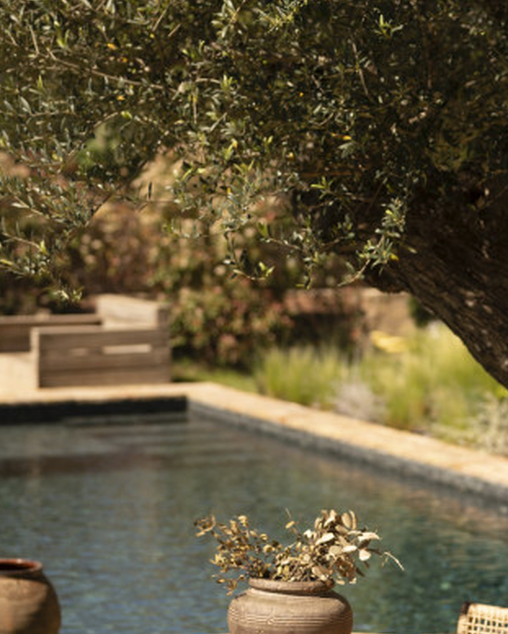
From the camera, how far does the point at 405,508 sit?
521 inches

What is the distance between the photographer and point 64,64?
510cm

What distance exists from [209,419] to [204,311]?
2661 mm

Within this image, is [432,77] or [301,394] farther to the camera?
[301,394]

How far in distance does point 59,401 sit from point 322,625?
1399cm

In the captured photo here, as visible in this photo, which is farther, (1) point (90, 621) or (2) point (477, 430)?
(2) point (477, 430)

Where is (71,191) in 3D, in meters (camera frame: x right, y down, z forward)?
(-0.52, -0.35, 4.89)

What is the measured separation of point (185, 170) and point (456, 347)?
11.7m

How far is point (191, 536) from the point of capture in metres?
12.0

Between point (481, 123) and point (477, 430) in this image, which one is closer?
point (481, 123)

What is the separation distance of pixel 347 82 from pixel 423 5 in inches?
38.3

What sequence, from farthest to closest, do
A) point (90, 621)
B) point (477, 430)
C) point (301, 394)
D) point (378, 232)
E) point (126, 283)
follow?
point (126, 283), point (301, 394), point (477, 430), point (90, 621), point (378, 232)

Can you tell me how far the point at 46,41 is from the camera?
5.10 meters

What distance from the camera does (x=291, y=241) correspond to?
4.91 meters

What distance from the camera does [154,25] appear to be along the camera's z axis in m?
5.18

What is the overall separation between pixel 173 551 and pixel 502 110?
6980mm

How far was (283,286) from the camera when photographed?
20.7m

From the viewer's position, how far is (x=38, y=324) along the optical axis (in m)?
20.3

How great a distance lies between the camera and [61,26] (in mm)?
5136

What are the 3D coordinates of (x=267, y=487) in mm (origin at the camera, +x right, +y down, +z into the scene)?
(107, 1428, 14174)

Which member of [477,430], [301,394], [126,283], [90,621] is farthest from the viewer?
[126,283]

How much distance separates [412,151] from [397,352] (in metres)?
14.9

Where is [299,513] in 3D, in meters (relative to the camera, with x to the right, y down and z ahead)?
(0.36, 1.54, 13.19)
